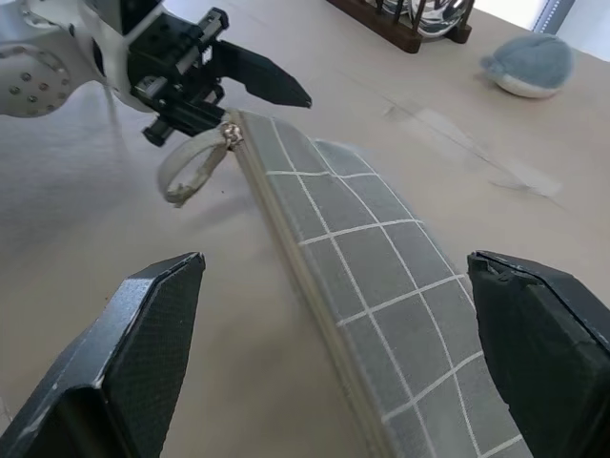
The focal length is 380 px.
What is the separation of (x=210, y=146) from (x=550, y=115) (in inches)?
17.13

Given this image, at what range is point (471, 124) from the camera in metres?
0.41

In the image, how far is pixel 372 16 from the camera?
1.807ft

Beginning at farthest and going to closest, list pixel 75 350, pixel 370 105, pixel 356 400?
pixel 370 105, pixel 356 400, pixel 75 350

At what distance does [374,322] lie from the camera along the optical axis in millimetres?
157

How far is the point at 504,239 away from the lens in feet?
0.96

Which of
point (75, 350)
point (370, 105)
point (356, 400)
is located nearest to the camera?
point (75, 350)

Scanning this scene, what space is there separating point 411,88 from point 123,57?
332mm

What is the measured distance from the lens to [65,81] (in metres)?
0.26

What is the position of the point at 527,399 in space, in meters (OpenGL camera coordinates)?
(0.045, -0.033, -0.072)

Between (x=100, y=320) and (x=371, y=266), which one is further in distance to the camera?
(x=371, y=266)

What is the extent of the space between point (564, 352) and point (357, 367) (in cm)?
7.9

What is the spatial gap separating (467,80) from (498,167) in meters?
0.18

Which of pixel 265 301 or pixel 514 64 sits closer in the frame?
pixel 265 301

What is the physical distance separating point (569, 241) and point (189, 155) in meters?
0.30

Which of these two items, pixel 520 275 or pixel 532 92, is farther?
pixel 532 92

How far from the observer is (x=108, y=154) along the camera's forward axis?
1.004ft

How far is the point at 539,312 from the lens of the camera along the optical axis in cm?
6.9

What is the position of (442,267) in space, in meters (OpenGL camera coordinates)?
(0.072, -0.019, -0.188)

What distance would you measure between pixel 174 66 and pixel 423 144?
245 millimetres

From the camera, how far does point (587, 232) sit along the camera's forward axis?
30.8 centimetres

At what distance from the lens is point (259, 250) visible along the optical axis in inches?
10.15

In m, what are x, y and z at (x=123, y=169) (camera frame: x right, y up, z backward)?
(-0.140, 0.048, -0.296)
